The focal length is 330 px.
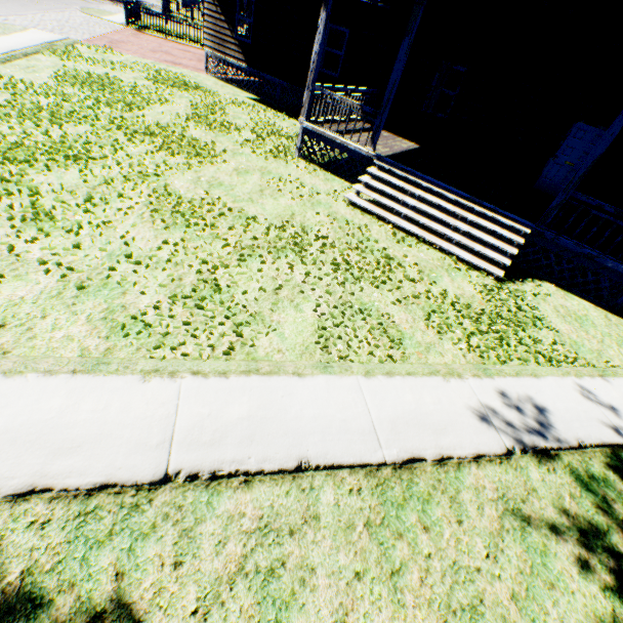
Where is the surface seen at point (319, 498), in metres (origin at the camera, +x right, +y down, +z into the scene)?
(0.08, 1.81, 3.17)

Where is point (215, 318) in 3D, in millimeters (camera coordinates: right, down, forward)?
(-1362, 95, 4677)

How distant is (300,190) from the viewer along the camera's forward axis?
905cm

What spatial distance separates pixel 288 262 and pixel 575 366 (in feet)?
18.3

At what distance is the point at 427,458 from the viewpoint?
3783mm

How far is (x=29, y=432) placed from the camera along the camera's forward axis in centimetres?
300

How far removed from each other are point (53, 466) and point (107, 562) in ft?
3.14

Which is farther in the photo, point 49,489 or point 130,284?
point 130,284

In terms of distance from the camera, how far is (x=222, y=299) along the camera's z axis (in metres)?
5.06

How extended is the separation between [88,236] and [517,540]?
23.3 ft

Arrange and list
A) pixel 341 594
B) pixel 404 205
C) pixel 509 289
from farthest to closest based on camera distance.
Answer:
1. pixel 404 205
2. pixel 509 289
3. pixel 341 594

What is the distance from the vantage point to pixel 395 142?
11765mm

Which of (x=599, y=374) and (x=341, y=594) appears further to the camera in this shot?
(x=599, y=374)

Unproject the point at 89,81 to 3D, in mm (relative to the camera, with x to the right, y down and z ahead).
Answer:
(-7722, -8013, 11499)

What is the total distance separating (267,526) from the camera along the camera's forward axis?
290 centimetres

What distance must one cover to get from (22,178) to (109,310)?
4018 mm

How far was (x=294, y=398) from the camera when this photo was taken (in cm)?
395

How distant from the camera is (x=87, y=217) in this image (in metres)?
5.76

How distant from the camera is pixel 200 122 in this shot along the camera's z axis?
1113 cm

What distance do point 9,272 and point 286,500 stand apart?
468 centimetres

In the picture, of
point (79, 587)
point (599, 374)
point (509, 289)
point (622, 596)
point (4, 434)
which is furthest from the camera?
point (509, 289)

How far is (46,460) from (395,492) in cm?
328
